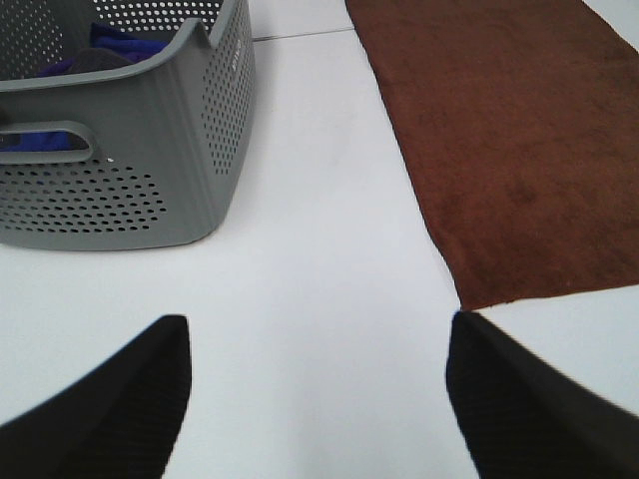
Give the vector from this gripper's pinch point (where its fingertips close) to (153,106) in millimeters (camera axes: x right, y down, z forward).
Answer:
(-105, -103, 196)

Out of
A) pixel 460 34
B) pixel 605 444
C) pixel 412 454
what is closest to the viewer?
pixel 605 444

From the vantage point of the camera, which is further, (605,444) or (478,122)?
(478,122)

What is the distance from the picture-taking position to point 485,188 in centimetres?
48.5

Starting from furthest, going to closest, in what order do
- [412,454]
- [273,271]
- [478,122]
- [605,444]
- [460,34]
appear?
[460,34], [478,122], [273,271], [412,454], [605,444]

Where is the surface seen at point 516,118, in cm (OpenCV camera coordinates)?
(22.1, -11.1, 55.2)

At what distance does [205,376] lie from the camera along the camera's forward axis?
372 mm

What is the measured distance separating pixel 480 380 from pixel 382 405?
0.272 meters

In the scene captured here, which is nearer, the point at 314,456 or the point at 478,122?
the point at 314,456

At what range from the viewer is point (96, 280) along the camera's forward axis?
17.05 inches

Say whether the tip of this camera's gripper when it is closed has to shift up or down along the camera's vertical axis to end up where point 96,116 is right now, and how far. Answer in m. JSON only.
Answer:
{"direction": "up", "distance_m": 0.096}

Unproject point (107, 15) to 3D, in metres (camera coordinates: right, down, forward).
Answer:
(-0.251, -0.241, 0.593)

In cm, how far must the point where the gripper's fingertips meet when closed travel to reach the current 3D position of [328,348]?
27.1

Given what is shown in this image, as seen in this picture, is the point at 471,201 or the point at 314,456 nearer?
the point at 314,456

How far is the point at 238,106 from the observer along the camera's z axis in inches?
18.83

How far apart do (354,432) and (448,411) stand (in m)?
0.068

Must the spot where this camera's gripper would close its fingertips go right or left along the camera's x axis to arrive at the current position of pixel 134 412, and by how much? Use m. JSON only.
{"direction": "left", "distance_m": 0.032}

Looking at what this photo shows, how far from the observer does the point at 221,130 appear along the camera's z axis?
1.398 ft

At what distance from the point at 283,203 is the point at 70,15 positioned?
0.344 meters

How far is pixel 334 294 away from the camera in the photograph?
1.356 feet

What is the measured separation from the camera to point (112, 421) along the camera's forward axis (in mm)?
78

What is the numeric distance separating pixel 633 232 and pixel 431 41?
35.7 cm

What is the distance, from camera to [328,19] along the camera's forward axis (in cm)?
70.6

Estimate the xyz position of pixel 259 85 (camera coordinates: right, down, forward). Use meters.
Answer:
(-0.073, -0.164, 0.612)

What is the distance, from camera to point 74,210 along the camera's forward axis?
1.284 ft

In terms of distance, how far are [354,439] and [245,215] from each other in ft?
0.745

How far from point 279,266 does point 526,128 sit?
0.315 m
